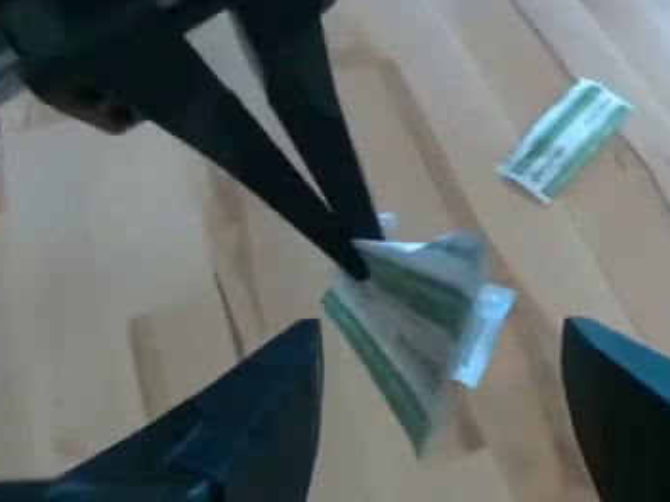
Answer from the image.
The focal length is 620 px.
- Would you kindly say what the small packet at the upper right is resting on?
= It is resting on a wooden surface.
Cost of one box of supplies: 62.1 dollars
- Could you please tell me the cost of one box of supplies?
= 62.1 dollars
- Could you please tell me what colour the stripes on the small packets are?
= The stripes on the packets are green.
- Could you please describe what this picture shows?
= A dark gripper tool is holding a small white packet with green stripes above a light wooden surface, where other small packets are lying.
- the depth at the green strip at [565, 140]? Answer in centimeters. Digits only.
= 32.9
